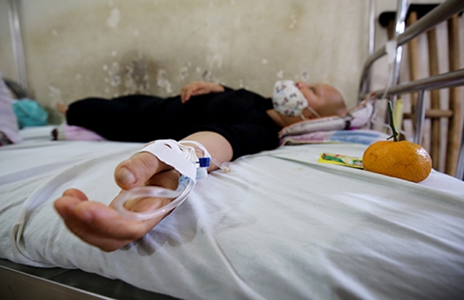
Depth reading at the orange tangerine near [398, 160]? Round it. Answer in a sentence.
Measured from the camera, the orange tangerine near [398, 160] is 28cm away.
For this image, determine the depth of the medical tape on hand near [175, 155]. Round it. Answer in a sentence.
In camera coordinates, the medical tape on hand near [175, 155] has a depth of 24cm.
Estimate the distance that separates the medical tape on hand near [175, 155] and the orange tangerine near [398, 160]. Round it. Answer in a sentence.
The estimated distance from the orange tangerine near [398, 160] to the medical tape on hand near [175, 155] is 22cm.
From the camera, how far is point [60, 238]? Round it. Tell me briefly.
The depth at point [60, 238] is 23cm.
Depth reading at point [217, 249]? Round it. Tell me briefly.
The photo places point [217, 249] at a depth of 21cm.
